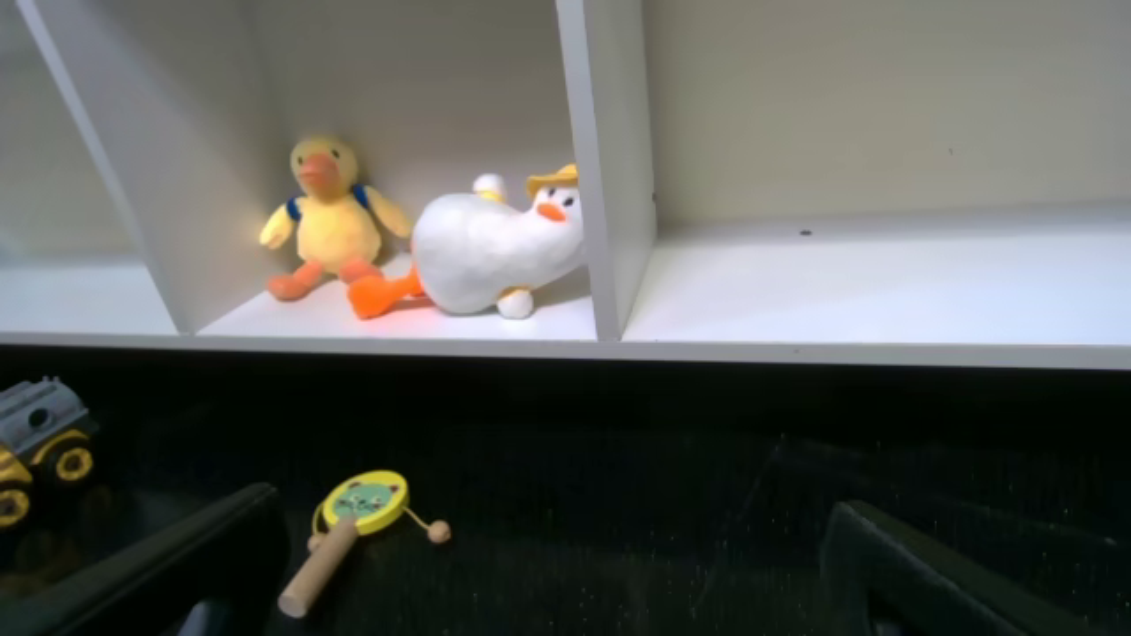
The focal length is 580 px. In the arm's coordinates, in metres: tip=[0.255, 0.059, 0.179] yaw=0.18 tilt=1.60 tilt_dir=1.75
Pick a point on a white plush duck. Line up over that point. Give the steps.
White plush duck: pixel (492, 251)
Where the gripper would land: below the image
Offset right in the image ≈ -0.054 m
Offset up in the image ≈ 0.254 m
Image right, in the arm's axes = (cos(yaw), sin(yaw)) = (cos(0.18), sin(0.18)) = (0.984, 0.179)
Image up, in the arm's axes = (-sin(yaw), cos(yaw)) = (-0.179, 0.984)
Move = offset right × image right + offset up × image up = -0.054 × (0.984, 0.179) + 0.254 × (-0.179, 0.984) = (-0.099, 0.240) m
Goal = tip + move = (0.255, 0.059) + (-0.099, 0.240) = (0.156, 0.299) m
Length of the move = √((-0.099)² + 0.240²) = 0.260 m
Lined up to begin with (within 0.02 m)? 0.260 ≥ 0.02, so no
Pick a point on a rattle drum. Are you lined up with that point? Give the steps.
Rattle drum: pixel (359, 513)
Where the gripper would land: below the image
Offset right in the image ≈ -0.148 m
Offset up in the image ≈ 0.174 m
Image right, in the arm's axes = (cos(yaw), sin(yaw)) = (cos(0.18), sin(0.18)) = (0.984, 0.179)
Image up, in the arm's axes = (-sin(yaw), cos(yaw)) = (-0.179, 0.984)
Move = offset right × image right + offset up × image up = -0.148 × (0.984, 0.179) + 0.174 × (-0.179, 0.984) = (-0.177, 0.145) m
Goal = tip + move = (0.255, 0.059) + (-0.177, 0.145) = (0.078, 0.204) m
Length of the move = √((-0.177)² + 0.145²) = 0.229 m
Lined up (within 0.02 m)? 0.229 ≥ 0.02, so no
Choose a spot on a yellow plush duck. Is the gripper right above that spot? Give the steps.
Yellow plush duck: pixel (324, 216)
Where the gripper would land: below the image
Offset right in the image ≈ -0.203 m
Offset up in the image ≈ 0.366 m
Image right, in the arm's axes = (cos(yaw), sin(yaw)) = (cos(0.18), sin(0.18)) = (0.984, 0.179)
Image up, in the arm's axes = (-sin(yaw), cos(yaw)) = (-0.179, 0.984)
Move = offset right × image right + offset up × image up = -0.203 × (0.984, 0.179) + 0.366 × (-0.179, 0.984) = (-0.265, 0.324) m
Goal = tip + move = (0.255, 0.059) + (-0.265, 0.324) = (-0.010, 0.383) m
Length of the move = √((-0.265)² + 0.324²) = 0.419 m
Lined up (within 0.02 m)? 0.419 ≥ 0.02, so no
